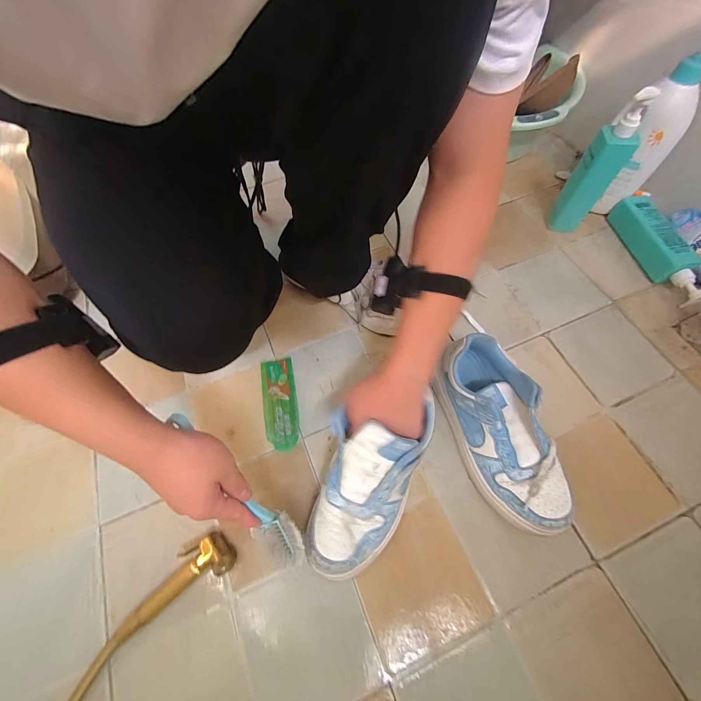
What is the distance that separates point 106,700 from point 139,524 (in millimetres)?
179

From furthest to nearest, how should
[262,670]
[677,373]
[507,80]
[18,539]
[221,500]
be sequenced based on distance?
1. [677,373]
2. [18,539]
3. [262,670]
4. [221,500]
5. [507,80]

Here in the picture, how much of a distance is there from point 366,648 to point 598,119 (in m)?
1.074

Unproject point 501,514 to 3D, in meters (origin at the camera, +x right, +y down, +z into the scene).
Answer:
(0.205, 0.222, 0.413)

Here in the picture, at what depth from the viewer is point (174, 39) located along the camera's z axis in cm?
15.8

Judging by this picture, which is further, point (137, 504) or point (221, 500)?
point (137, 504)

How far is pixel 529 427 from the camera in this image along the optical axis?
1.343ft

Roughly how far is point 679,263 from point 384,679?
0.788m

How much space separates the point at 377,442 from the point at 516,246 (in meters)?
0.553

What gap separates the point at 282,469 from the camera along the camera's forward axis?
1.492 feet

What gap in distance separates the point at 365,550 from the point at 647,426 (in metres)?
0.461

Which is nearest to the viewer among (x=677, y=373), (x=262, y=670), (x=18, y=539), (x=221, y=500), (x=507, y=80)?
(x=507, y=80)

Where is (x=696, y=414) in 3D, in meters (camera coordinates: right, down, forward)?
(0.538, 0.100, 0.473)

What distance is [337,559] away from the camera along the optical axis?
35.6 centimetres

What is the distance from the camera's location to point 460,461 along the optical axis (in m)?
0.456

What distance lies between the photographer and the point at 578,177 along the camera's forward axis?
1.862 ft

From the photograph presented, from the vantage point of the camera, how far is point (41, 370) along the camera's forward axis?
226 mm

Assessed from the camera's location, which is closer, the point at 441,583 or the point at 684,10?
the point at 441,583

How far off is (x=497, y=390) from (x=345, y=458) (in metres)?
0.232

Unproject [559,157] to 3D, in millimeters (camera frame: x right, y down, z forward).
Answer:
(527, -488, 770)

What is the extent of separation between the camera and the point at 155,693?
0.358 metres

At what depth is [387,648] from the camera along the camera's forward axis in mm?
371
